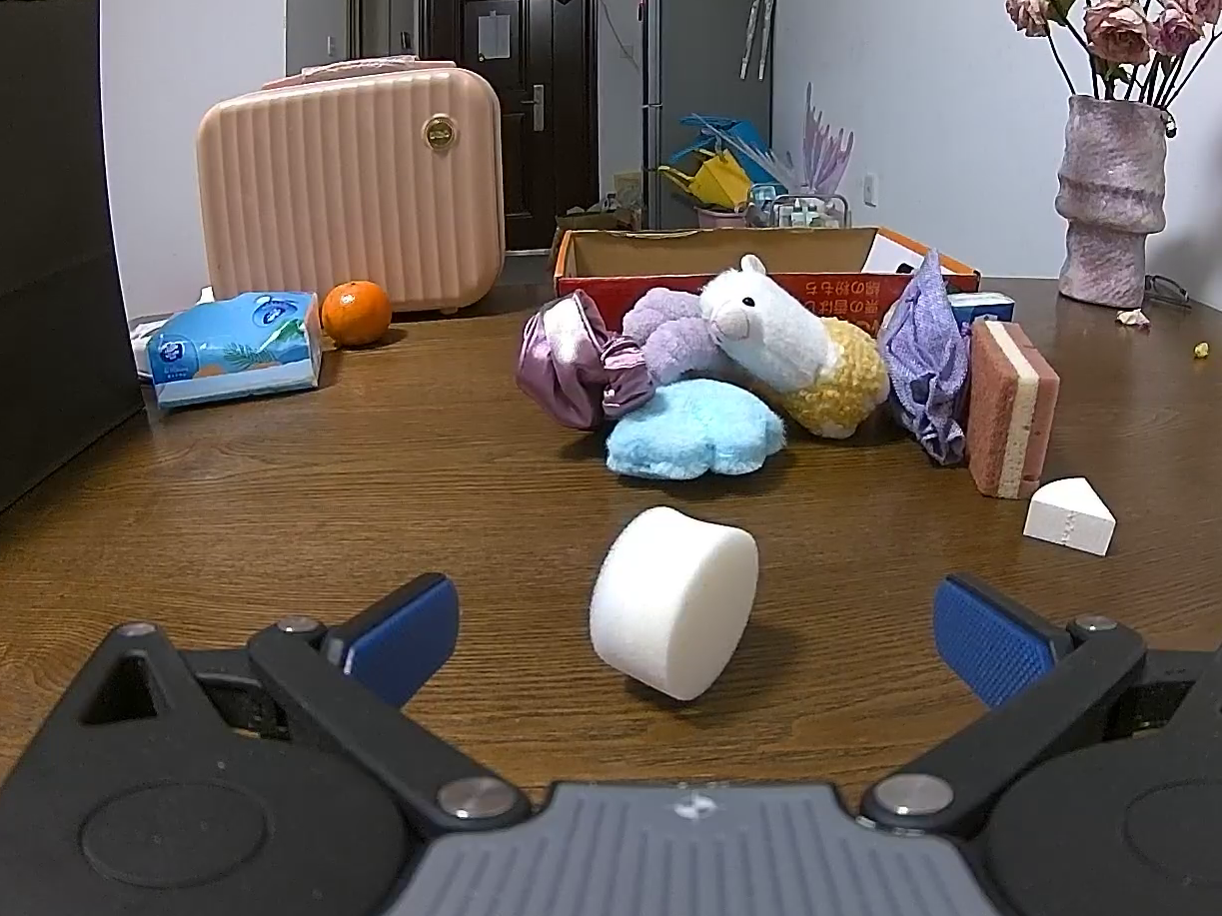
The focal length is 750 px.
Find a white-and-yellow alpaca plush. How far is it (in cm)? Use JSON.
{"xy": [788, 349], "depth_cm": 40.7}
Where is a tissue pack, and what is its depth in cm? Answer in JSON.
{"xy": [236, 349], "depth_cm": 47.2}
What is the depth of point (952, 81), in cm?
153.7
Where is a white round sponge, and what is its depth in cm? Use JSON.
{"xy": [675, 600], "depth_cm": 21.7}
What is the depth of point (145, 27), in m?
2.10
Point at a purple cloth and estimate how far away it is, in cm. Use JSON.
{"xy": [925, 359], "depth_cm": 41.8}
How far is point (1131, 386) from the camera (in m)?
0.54
